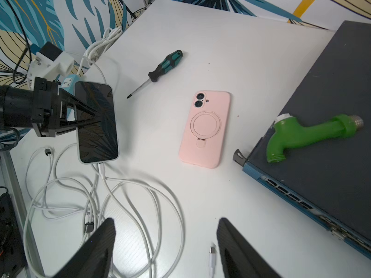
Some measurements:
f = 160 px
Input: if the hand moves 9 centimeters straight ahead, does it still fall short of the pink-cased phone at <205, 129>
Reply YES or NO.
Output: YES
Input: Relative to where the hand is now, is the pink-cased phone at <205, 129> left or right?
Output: right
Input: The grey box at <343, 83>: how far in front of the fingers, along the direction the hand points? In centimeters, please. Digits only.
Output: 17.1
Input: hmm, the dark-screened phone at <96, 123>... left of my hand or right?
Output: left
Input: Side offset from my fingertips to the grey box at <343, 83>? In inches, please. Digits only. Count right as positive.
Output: +10.0
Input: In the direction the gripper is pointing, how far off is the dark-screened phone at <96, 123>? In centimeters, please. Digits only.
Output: 22.8
